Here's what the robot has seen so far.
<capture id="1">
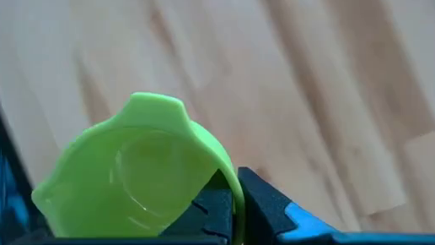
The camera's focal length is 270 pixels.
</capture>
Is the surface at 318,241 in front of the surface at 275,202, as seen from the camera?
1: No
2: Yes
2
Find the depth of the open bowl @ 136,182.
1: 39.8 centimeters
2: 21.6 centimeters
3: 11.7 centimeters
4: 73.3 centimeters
3
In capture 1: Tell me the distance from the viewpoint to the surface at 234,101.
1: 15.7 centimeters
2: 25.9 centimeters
2
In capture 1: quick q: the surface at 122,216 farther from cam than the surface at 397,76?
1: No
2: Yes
1
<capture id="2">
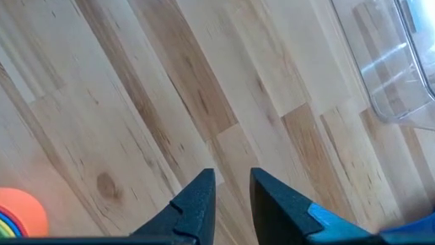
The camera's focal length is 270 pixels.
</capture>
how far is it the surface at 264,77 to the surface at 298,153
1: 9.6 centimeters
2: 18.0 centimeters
1
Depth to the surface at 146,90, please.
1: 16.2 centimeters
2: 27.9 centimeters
2
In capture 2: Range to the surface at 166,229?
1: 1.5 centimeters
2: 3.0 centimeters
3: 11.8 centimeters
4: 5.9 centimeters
4
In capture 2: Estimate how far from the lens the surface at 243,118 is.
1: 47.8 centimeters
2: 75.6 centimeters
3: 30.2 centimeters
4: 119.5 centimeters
3
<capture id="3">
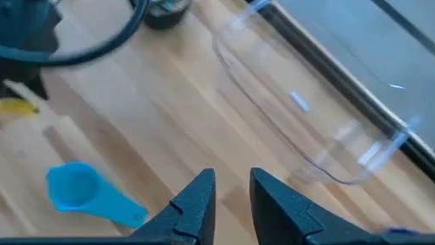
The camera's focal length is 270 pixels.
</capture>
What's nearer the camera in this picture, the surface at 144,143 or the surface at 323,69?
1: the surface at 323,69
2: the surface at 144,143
2
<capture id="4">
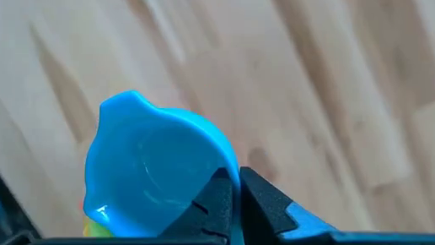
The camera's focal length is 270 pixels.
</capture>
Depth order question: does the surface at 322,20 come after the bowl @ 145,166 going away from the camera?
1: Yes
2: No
1
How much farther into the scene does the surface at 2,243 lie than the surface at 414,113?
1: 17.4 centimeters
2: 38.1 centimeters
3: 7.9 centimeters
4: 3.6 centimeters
4
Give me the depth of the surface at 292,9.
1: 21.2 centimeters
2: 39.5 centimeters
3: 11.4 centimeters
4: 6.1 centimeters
1
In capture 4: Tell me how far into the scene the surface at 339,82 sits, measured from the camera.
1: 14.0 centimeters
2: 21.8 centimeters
2
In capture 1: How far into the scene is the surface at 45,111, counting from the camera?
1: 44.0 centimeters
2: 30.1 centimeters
2
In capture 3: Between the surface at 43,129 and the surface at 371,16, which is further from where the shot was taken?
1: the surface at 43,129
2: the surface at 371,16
2
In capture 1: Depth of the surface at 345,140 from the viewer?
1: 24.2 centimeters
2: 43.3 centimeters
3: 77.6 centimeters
1
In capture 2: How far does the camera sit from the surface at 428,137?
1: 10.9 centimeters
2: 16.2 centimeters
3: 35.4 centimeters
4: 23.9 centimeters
3
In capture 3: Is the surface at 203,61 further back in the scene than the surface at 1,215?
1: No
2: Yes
2
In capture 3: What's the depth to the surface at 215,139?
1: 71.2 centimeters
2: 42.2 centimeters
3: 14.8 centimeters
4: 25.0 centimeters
2
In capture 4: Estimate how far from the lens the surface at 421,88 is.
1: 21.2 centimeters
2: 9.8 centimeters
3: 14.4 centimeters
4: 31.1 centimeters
1
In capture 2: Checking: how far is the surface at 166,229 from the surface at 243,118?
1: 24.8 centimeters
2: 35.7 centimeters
1
